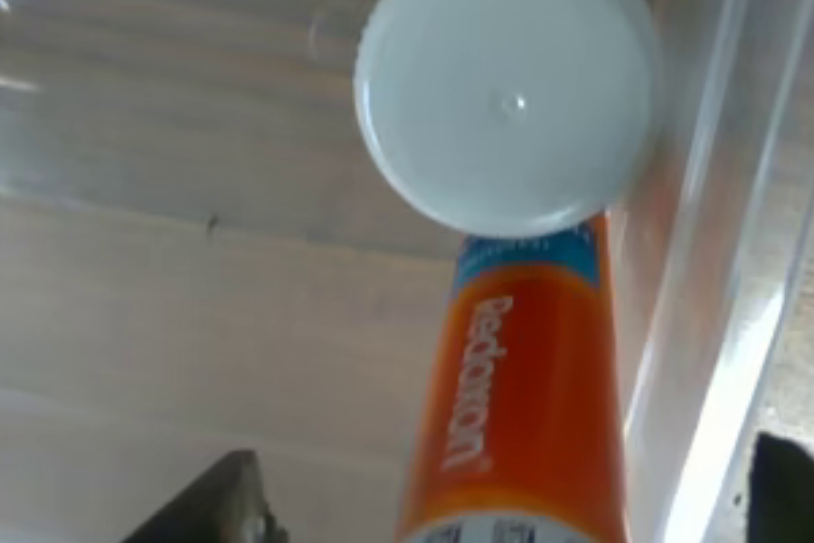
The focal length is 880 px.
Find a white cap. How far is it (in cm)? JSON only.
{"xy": [508, 74], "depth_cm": 8.1}
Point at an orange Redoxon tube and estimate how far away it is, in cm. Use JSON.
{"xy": [519, 460], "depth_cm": 8.5}
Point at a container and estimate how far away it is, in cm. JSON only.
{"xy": [25, 256], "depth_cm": 23.5}
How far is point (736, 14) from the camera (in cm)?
18.9
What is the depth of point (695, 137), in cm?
20.1
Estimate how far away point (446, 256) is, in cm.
21.9
